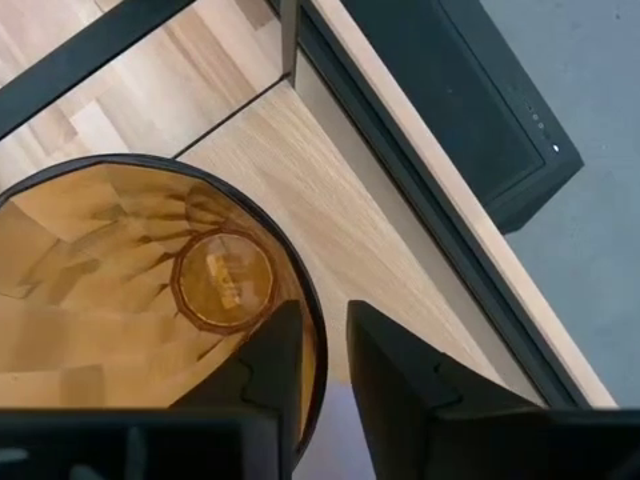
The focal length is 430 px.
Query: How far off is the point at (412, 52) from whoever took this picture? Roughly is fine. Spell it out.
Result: sixty-nine centimetres
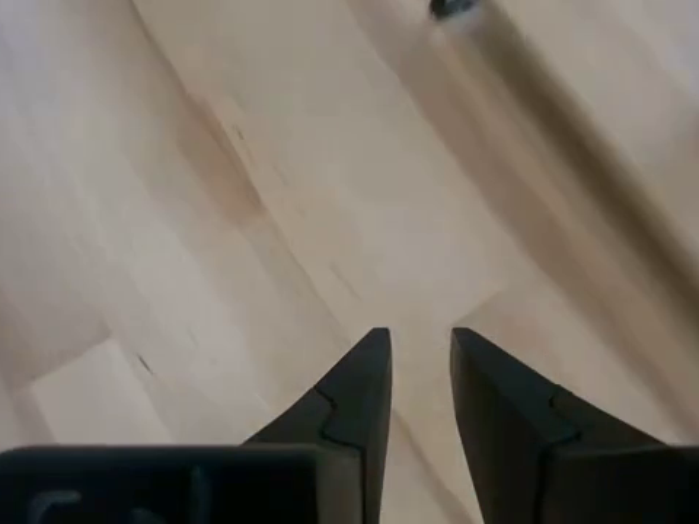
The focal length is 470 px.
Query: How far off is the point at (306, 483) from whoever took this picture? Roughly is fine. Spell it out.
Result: four centimetres
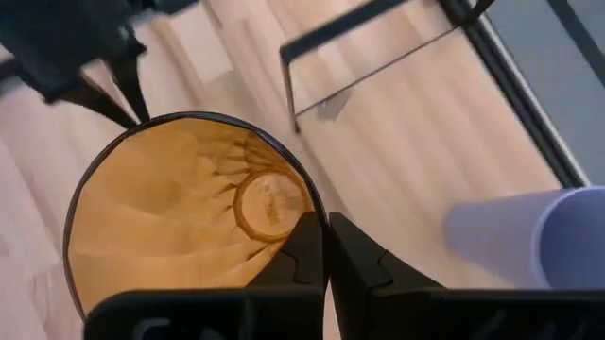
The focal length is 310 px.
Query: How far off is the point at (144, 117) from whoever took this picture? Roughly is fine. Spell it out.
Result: twenty-six centimetres
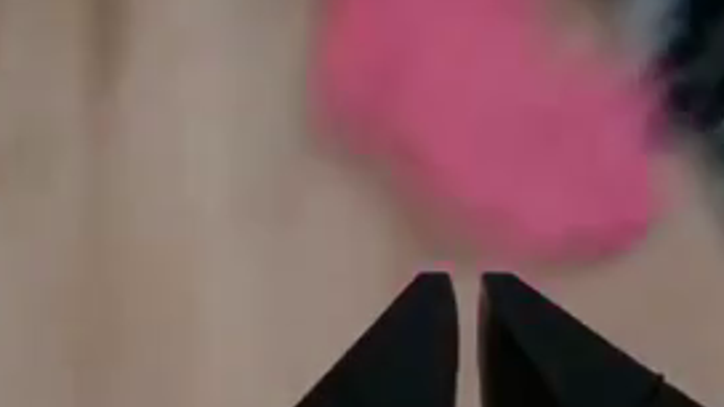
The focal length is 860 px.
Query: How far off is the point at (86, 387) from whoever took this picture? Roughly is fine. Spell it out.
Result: twenty-eight centimetres
